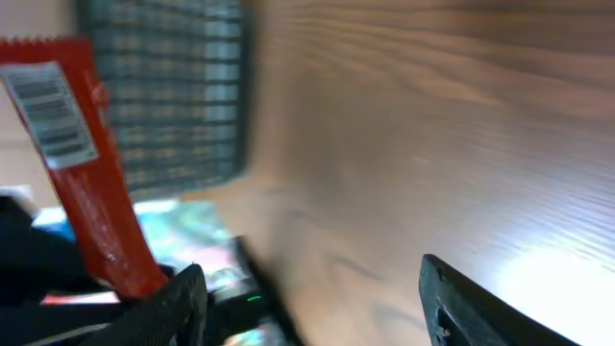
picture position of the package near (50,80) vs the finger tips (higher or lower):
higher
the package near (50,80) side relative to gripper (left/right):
left
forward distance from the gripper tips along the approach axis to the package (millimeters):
41
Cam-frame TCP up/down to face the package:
up
